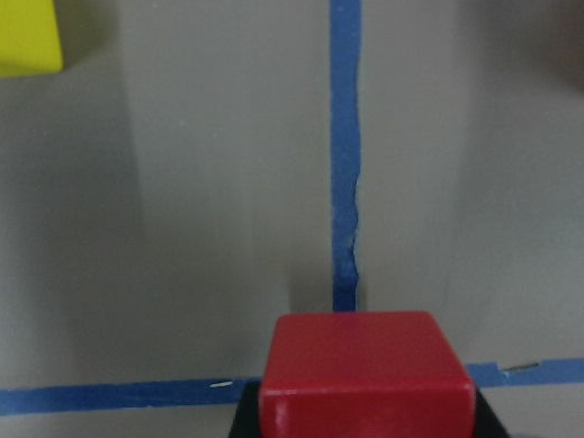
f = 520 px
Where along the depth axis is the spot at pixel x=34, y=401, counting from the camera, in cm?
18.8 cm
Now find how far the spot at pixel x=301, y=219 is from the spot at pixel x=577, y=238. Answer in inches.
3.8 in
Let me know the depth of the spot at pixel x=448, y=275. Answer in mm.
178 mm
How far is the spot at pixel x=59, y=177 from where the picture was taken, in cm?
17.2 cm
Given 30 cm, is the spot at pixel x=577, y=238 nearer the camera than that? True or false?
true
